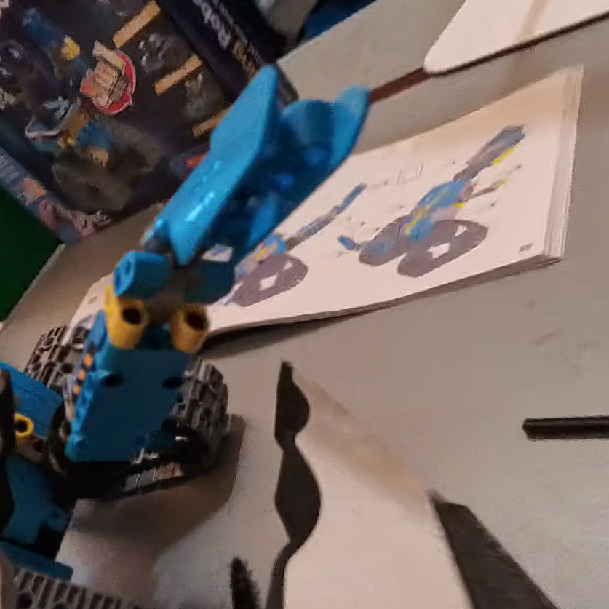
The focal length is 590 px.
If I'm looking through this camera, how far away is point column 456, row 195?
12.0 in from the camera.
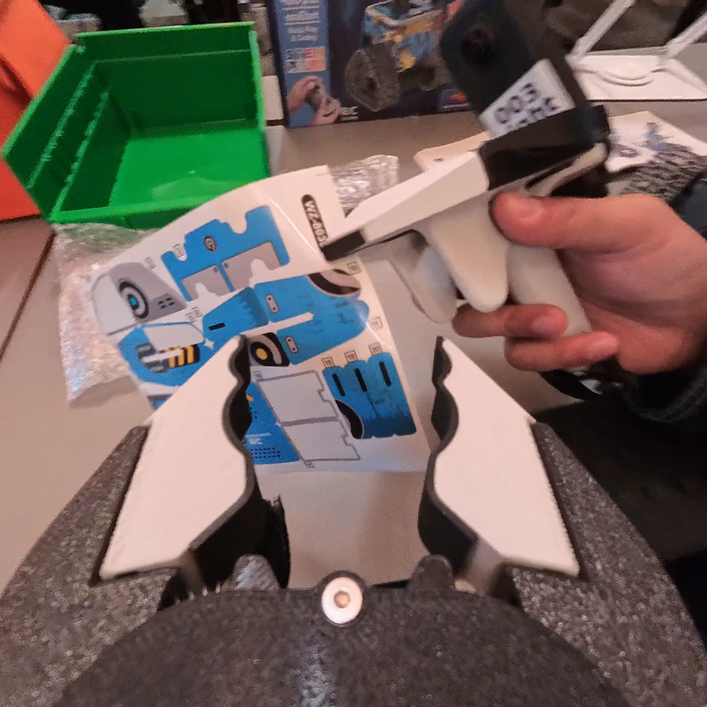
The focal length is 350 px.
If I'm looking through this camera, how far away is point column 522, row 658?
1.7 in from the camera.
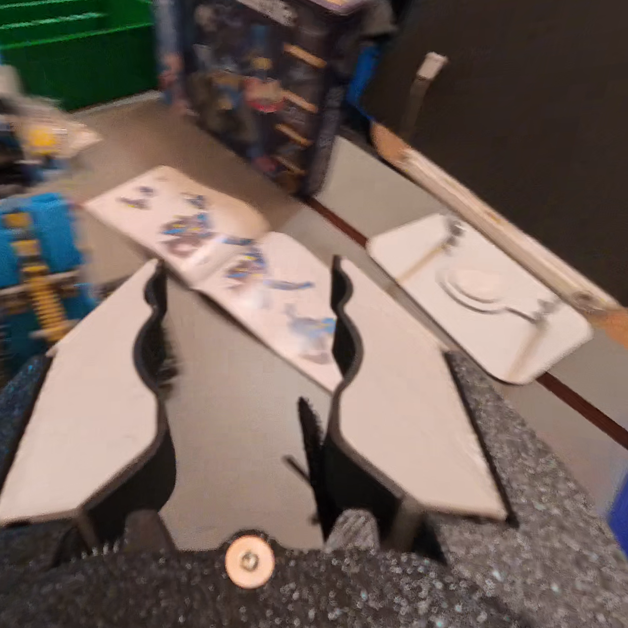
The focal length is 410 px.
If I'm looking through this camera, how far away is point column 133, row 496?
2.6 in from the camera.
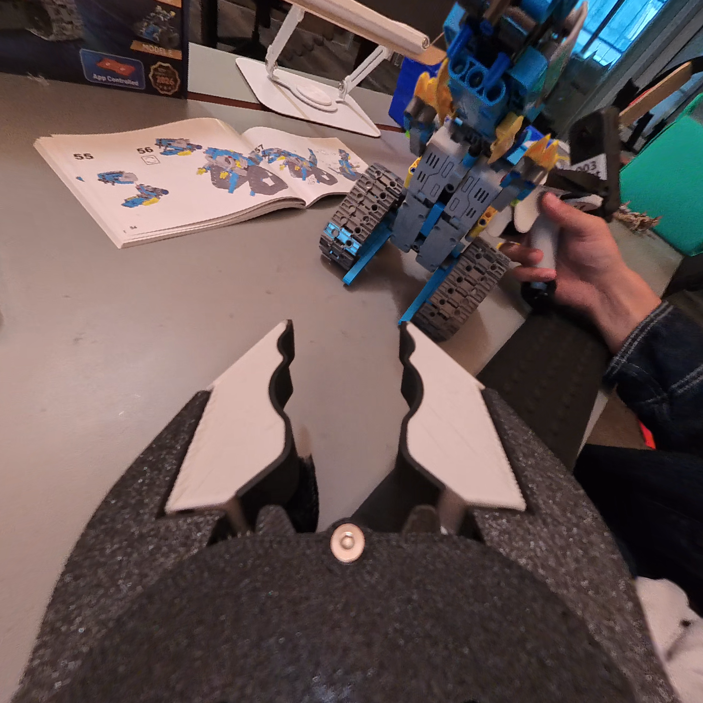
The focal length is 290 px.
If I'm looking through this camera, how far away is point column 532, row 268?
14.1 in from the camera.
